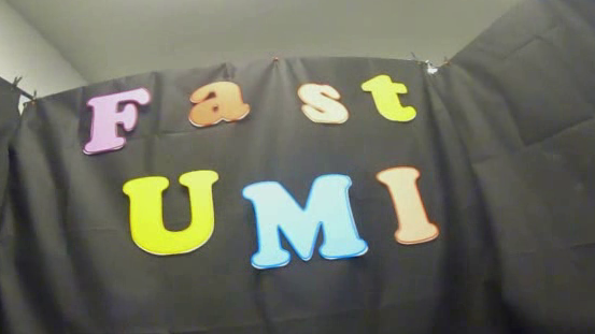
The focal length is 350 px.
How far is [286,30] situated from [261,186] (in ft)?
6.923

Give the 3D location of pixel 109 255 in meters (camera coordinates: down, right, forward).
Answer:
(0.309, -0.613, 0.998)

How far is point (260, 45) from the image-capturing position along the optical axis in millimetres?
2913

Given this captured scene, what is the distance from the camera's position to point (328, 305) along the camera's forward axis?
3.291ft

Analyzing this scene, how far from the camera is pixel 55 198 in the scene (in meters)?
1.094

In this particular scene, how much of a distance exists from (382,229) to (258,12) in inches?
90.48

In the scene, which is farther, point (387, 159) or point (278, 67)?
point (278, 67)

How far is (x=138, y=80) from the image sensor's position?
155.2 cm

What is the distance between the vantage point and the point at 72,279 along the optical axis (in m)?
0.928

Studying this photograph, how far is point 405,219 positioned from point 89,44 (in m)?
3.084

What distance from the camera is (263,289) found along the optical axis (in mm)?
1007

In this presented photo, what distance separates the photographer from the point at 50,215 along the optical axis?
1033mm

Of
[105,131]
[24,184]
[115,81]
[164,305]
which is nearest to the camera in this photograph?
[164,305]

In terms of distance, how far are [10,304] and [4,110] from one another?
109.9 cm

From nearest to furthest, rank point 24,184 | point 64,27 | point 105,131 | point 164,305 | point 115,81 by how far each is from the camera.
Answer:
1. point 164,305
2. point 24,184
3. point 105,131
4. point 115,81
5. point 64,27

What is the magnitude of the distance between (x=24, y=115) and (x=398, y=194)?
1.689 metres

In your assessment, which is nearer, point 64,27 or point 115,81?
point 115,81

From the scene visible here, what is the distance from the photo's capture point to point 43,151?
47.60 inches

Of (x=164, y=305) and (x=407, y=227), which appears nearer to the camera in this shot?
(x=164, y=305)

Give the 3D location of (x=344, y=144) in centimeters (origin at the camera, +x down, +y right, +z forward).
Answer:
(-10.7, 18.5, 137.6)

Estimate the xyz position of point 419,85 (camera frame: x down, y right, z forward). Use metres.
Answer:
(-0.494, 0.607, 1.647)

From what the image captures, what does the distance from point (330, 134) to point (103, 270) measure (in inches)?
39.84

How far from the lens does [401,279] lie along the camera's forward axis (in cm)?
108.4
